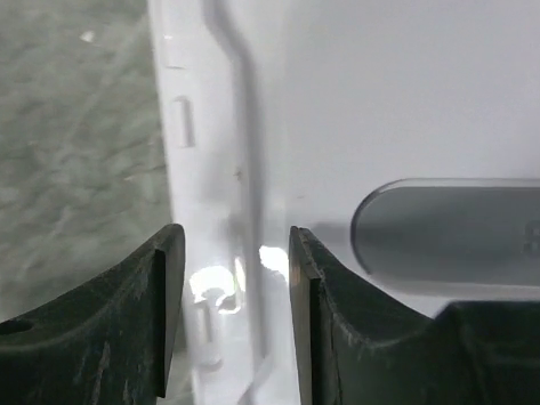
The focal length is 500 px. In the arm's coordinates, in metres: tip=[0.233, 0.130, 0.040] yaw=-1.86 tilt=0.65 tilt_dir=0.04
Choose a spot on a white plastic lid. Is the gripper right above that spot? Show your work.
White plastic lid: pixel (457, 51)
Where the gripper would land: (254, 217)
Error right in the picture: about 0.061 m
Error up in the picture: about 0.055 m
Picture right, in the arm's axes = (cos(yaw), sin(yaw)) = (cos(-1.86), sin(-1.86)) = (-0.285, -0.958)
Picture up, in the arm's axes = (-sin(yaw), cos(yaw)) = (0.958, -0.285)
Move = error right * picture right + error up * picture up = 0.061 * (-0.285, -0.958) + 0.055 * (0.958, -0.285) = (0.035, -0.074) m
New position = tip + move = (0.233, 0.130) + (0.035, -0.074) = (0.268, 0.056) m
Length of the move = sqrt(0.035^2 + (-0.074)^2) = 0.082 m
Lined up (within 0.02 m)? 0.082 >= 0.02, so no
